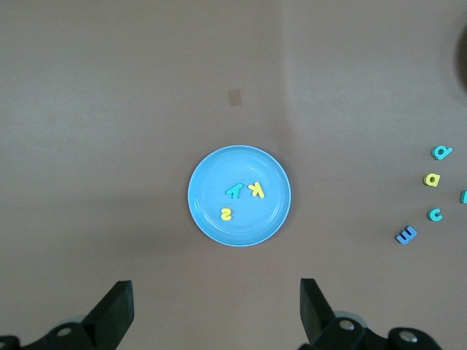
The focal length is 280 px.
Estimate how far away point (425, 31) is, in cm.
52.4
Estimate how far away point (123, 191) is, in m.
0.569
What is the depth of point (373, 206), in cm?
56.5
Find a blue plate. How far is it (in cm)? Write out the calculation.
Location: (238, 187)
Edge pixels: (187, 195), (290, 195)
Size in pixels = 290 − 187 = 103 px
Real size ≈ 19.8 cm
Distance = focal length × real size / size in pixels = 280 × 19.8 / 103 = 53.8 cm
